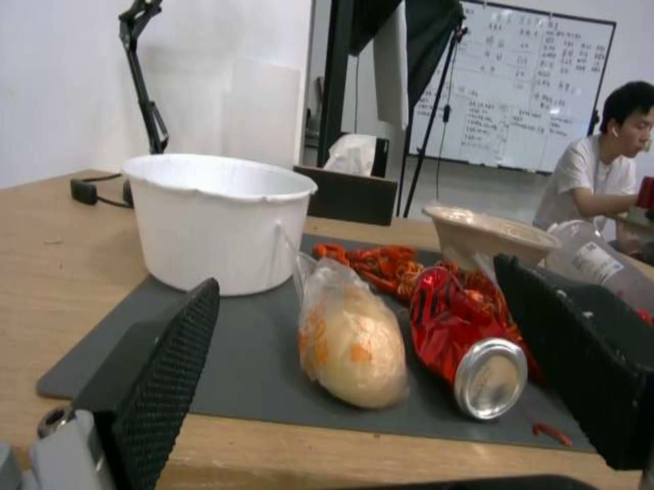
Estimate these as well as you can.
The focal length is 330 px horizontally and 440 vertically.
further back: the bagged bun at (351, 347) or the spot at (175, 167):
The spot at (175, 167)
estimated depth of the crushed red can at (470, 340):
26.5 cm
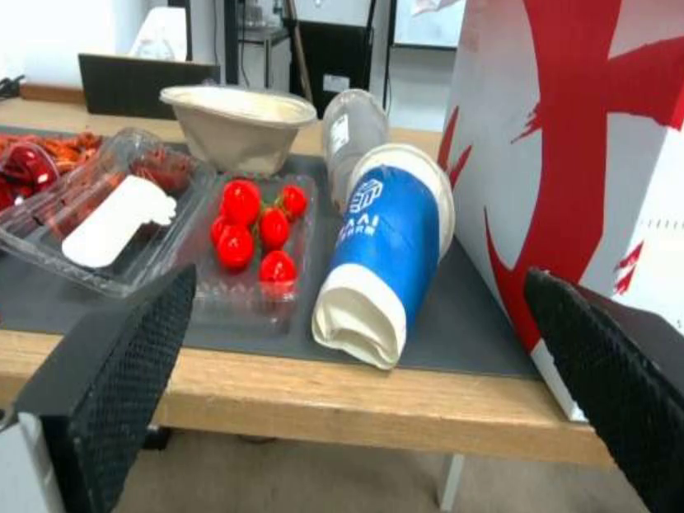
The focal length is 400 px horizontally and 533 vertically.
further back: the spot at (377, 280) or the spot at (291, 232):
The spot at (291, 232)
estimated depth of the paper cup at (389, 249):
26.2 cm
